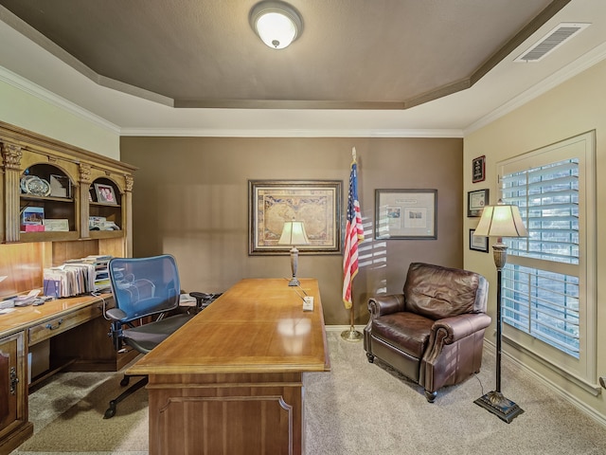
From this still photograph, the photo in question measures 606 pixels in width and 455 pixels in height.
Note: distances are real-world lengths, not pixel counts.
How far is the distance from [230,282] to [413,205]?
8.58ft

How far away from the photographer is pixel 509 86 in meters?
2.16

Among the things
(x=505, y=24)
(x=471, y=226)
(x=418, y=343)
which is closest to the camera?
(x=505, y=24)

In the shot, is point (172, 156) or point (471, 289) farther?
point (172, 156)

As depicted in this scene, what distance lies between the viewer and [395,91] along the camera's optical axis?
2.34m

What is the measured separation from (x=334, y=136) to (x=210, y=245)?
7.10 ft

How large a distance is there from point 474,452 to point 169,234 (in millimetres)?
3518

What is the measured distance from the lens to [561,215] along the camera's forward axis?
1959mm

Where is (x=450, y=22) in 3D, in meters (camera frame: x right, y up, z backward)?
(0.93, 1.30, -1.52)

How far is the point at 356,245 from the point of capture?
9.53 ft

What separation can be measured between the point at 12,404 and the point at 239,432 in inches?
65.5

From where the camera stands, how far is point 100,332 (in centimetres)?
236

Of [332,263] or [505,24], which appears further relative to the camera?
[332,263]

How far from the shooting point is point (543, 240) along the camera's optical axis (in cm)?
211

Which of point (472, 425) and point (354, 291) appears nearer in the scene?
point (472, 425)

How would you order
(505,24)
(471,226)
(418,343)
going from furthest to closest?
(471,226), (418,343), (505,24)

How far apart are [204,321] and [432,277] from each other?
2.23 metres

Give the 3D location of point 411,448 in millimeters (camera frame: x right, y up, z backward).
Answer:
(689, -1404, -1529)

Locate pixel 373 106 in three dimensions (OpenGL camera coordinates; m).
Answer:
(0.75, 1.29, -2.57)

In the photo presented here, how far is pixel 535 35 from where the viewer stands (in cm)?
156

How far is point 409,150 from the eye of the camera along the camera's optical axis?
3188mm

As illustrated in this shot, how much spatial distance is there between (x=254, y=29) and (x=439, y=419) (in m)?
2.99

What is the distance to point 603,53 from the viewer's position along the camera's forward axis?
1.67 metres
